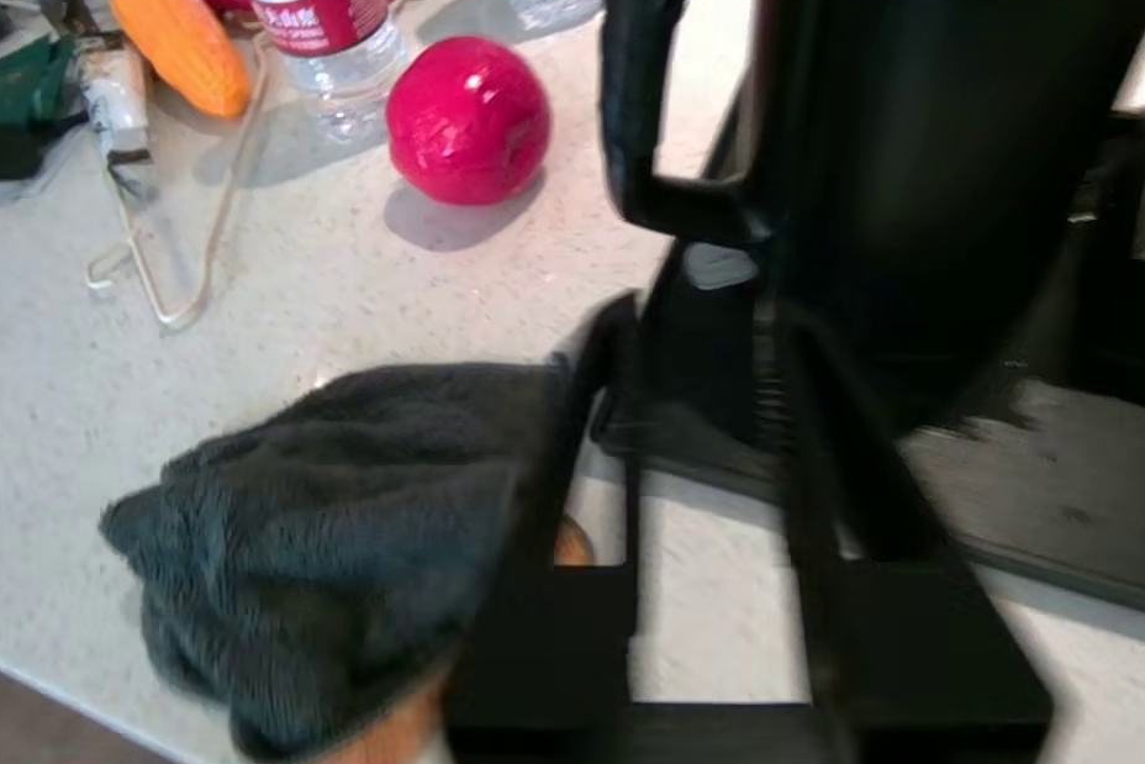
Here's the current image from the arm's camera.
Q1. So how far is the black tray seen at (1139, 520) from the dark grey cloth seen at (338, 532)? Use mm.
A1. 292 mm

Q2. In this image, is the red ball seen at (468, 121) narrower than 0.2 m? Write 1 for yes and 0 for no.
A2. 1

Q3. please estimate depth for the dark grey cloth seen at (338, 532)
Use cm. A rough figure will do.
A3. 28 cm

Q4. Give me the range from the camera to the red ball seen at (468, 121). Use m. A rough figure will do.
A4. 0.36 m

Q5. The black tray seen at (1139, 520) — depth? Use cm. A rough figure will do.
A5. 29 cm

